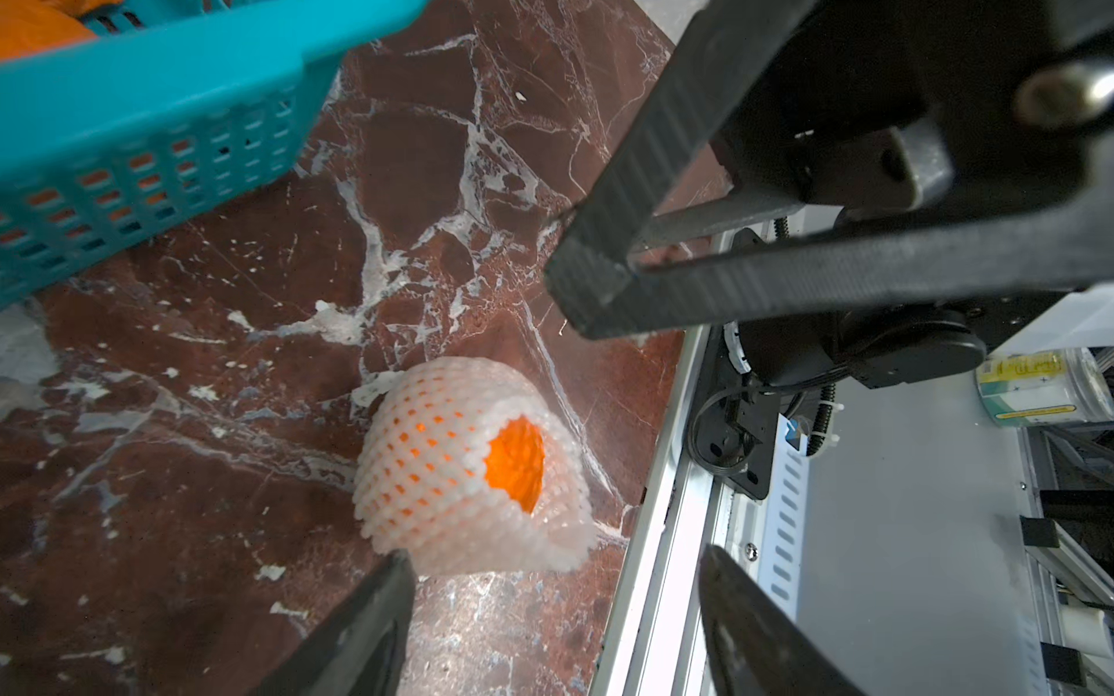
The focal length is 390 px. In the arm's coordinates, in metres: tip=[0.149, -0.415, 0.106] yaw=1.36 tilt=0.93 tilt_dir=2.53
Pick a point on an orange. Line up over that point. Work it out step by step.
Orange: pixel (520, 443)
Going straight down, the gripper lands at: (455, 537)
Error right in the picture ≈ -0.001 m
Error up in the picture ≈ 0.030 m
Picture right, in the arm's axes = (cos(yaw), sin(yaw)) = (cos(1.36), sin(1.36)) = (0.209, 0.978)
Picture up, in the arm's axes = (-sin(yaw), cos(yaw)) = (-0.978, 0.209)
Move = error right * picture right + error up * picture up = -0.001 * (0.209, 0.978) + 0.030 * (-0.978, 0.209) = (-0.030, 0.005) m
New position = tip + move = (0.149, -0.415) + (-0.030, 0.005) = (0.119, -0.410) m
Length of the move = sqrt((-0.030)^2 + 0.005^2) = 0.030 m
Lined up already (within 0.02 m)? 0.030 >= 0.02, so no
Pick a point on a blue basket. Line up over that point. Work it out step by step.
Blue basket: pixel (164, 117)
Going straight down, the gripper lands at: (455, 537)
Error right in the picture ≈ -0.090 m
Error up in the picture ≈ 0.079 m
Picture right, in the arm's axes = (cos(yaw), sin(yaw)) = (cos(1.36), sin(1.36)) = (0.209, 0.978)
Picture up, in the arm's axes = (-sin(yaw), cos(yaw)) = (-0.978, 0.209)
Move = error right * picture right + error up * picture up = -0.090 * (0.209, 0.978) + 0.079 * (-0.978, 0.209) = (-0.096, -0.072) m
New position = tip + move = (0.149, -0.415) + (-0.096, -0.072) = (0.053, -0.487) m
Length of the move = sqrt((-0.096)^2 + (-0.072)^2) = 0.120 m
Lined up already (within 0.02 m)? 0.120 >= 0.02, so no
